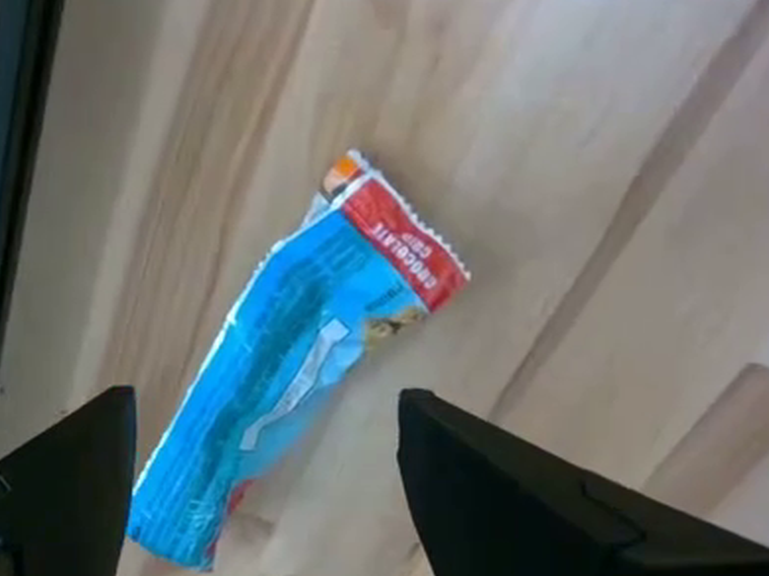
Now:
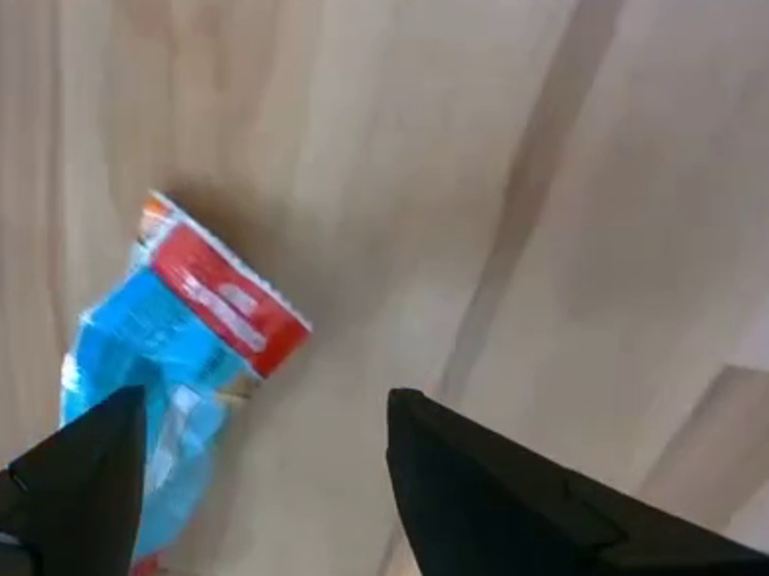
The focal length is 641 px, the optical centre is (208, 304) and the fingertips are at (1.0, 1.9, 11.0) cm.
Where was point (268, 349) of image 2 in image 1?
[438, 289]
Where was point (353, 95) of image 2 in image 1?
[531, 102]
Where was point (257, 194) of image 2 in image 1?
[432, 168]
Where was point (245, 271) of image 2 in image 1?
[421, 226]
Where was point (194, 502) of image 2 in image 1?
[297, 435]
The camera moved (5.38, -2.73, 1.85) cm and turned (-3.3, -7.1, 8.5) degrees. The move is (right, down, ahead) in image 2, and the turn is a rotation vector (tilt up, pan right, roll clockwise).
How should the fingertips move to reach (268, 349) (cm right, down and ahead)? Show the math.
Match in image 1: (438, 289)
Lens distortion: small
Without the rotation = (438, 289) rotated by (3.3, 7.1, -8.5) degrees = (525, 208)
Disparity in x = 525 − 268 = 257 px
Pixels from centre = 525 − 208 = 317 px
Depth = (focal length × move right − pixels from centre × move ahead) / disparity = (641 × 5.38 − 317 × 1.85) / 257 = (3448.58 − 586.45) / 257 = 2862.13 / 257 = 11.1 cm
Right of the camera = (x − centre x) × depth / focal length = (268 − 208) × 11.1 / 641 = 1.0 cm
Down from the camera = (y − centre y) × depth / focal length = (349 − 304) × 11.1 / 641 = 0.8 cm
From the fingertips = (right, down, depth) − fingertips = (1.0, 0.8, 11.1) − (1.0, 1.9, 11.0) = (0.0, -1.1, 0.1) cm
Between the fingers? maybe
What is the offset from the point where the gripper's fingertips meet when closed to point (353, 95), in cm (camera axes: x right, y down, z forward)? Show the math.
Match in image 1: (531, 102)
Lens distortion: small
Without the rotation = (531, 102) rotated by (3.3, 7.1, -8.5) degrees = (606, -12)
Disparity in x = 606 − 353 = 253 px
Pixels from centre = 606 − 208 = 398 px
Depth = (focal length × move right − pixels from centre × move ahead) / disparity = (641 × 5.38 − 398 × 1.85) / 253 = (3448.58 − 736.3) / 253 = 2712.28 / 253 = 10.7 cm
Right of the camera = (x − centre x) × depth / focal length = (353 − 208) × 10.7 / 641 = 2.4 cm
Down from the camera = (y − centre y) × depth / focal length = (95 − 304) × 10.7 / 641 = -3.5 cm
From the fingertips = (right, down, depth) − fingertips = (2.4, -3.5, 10.7) − (1.0, 1.9, 11.0) = (1.4, -5.4, -0.3) cm
Between the fingers? no
